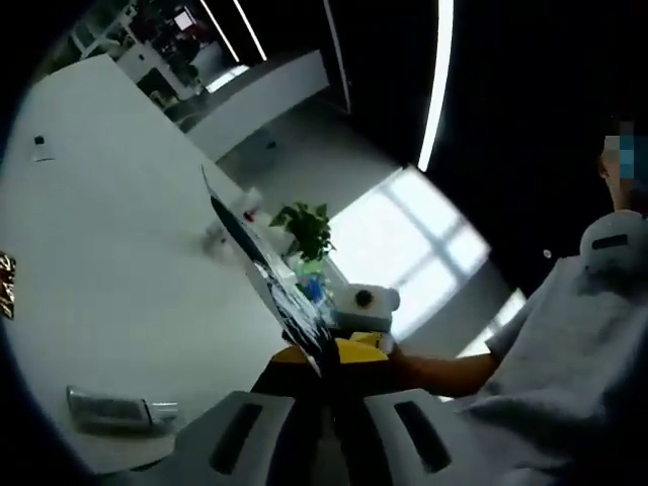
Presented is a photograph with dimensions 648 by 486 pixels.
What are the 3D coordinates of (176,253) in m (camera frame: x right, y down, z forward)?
(-0.285, 0.020, 0.332)

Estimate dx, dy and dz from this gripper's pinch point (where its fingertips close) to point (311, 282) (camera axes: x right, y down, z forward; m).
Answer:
(-0.076, 0.140, 0.887)

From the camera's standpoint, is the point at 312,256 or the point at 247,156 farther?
the point at 247,156

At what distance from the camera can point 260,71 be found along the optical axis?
7.016ft

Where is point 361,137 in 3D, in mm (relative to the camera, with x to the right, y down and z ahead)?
(542, -1682, 3094)

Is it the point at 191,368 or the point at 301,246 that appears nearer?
the point at 191,368

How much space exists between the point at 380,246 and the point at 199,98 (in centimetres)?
263.8

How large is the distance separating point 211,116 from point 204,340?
2.841 m

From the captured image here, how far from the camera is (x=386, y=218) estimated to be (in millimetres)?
2672

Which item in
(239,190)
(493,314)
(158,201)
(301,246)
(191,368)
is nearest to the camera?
(191,368)

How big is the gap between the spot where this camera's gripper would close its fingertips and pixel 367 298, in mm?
161

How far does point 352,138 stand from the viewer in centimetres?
310.9

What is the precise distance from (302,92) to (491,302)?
3.904m

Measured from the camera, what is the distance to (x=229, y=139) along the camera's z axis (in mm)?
2520

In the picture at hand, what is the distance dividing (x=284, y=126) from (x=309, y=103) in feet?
2.460

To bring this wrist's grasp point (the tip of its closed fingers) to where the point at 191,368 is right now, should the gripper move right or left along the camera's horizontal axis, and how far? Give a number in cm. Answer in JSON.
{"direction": "left", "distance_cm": 17.3}

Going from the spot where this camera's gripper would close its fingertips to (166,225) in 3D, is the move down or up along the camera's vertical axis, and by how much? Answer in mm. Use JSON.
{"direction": "up", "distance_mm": 87}

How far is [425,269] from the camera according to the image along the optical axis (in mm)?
2405

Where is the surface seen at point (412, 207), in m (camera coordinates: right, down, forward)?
(1.121, -0.477, 2.662)

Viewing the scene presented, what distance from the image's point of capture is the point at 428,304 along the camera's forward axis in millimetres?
2276

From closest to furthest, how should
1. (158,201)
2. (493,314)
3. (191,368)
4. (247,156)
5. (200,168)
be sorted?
(191,368), (158,201), (200,168), (493,314), (247,156)

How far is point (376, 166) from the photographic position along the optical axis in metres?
2.903

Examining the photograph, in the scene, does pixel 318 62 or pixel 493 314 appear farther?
pixel 318 62

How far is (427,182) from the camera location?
2.726 m

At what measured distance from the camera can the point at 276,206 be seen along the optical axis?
9.599 feet

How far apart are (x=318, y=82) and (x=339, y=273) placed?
2801mm
